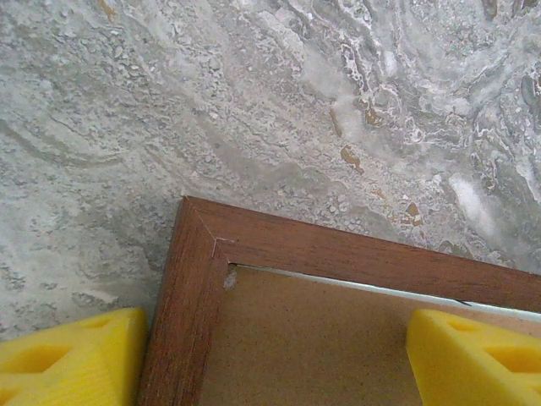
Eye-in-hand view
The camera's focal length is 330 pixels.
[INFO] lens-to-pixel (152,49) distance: 10cm
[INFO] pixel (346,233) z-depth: 12cm
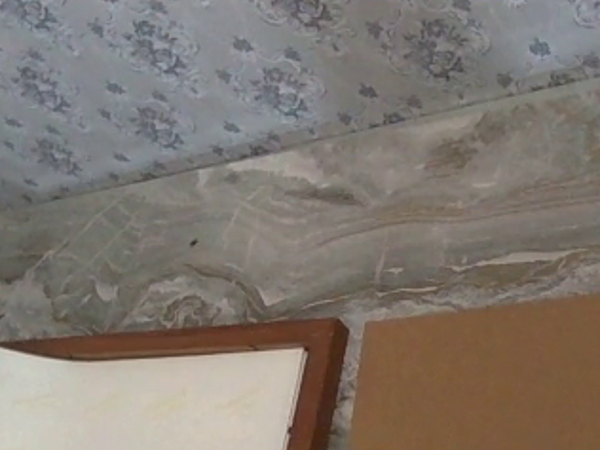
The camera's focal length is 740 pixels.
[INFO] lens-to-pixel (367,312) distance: 42cm
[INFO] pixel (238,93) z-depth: 53cm
